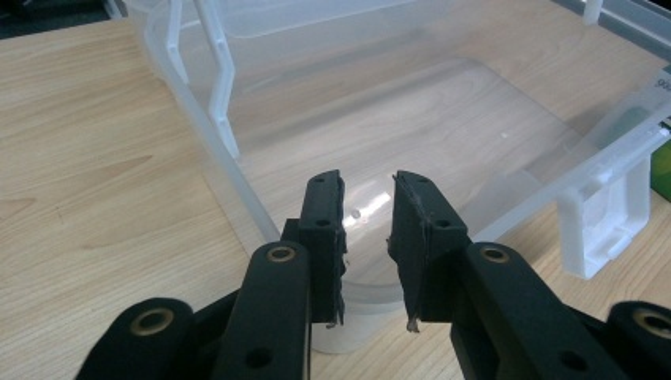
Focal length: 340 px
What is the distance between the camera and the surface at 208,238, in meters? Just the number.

0.210

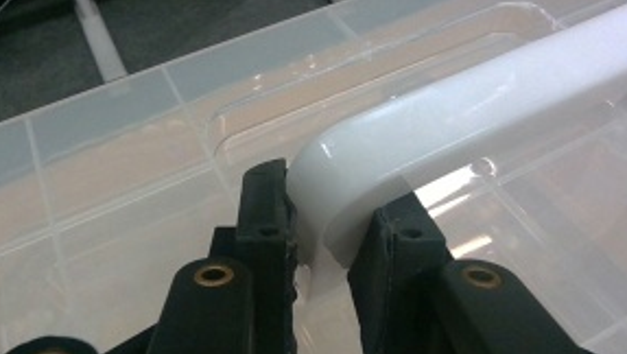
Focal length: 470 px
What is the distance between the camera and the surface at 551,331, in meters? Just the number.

0.064

